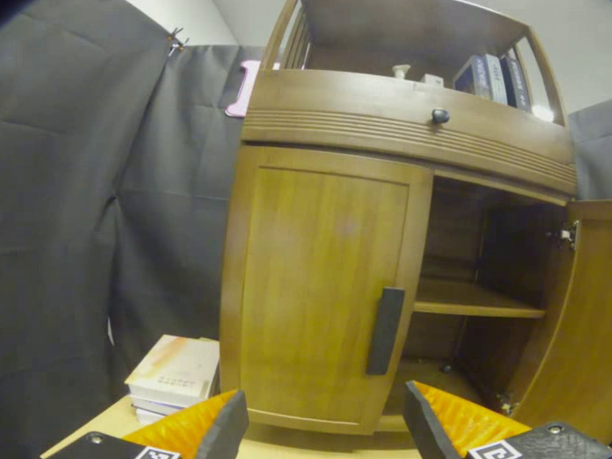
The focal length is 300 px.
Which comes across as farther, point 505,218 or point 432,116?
point 505,218

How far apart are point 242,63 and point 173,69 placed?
0.999ft

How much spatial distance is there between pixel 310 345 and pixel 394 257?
19.9 centimetres

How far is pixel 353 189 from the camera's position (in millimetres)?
402

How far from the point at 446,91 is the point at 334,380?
1.888 feet

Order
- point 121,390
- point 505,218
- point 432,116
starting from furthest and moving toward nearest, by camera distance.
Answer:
point 121,390 → point 505,218 → point 432,116

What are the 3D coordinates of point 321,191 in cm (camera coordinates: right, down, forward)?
(2.1, -6.1, 40.6)

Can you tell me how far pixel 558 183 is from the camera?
356mm

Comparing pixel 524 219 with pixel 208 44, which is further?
pixel 208 44

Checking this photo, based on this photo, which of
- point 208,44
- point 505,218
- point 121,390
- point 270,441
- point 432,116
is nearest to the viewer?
point 432,116

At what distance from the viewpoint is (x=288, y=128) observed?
0.414m

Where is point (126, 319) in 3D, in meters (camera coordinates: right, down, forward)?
(-0.665, 0.357, 0.866)

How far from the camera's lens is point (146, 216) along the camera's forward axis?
915mm

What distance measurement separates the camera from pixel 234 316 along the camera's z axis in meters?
0.422

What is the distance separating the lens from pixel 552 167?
359 millimetres

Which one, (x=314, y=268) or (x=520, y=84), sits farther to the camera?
(x=520, y=84)

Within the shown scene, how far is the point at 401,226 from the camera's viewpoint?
0.397m

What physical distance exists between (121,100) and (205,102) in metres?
0.342

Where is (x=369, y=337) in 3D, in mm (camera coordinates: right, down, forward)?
(96, 185, 402)

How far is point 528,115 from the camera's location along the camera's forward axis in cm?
36.9

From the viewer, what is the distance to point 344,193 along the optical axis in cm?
40.4

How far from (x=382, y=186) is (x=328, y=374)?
1.120 feet

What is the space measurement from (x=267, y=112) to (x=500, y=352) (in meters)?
0.729
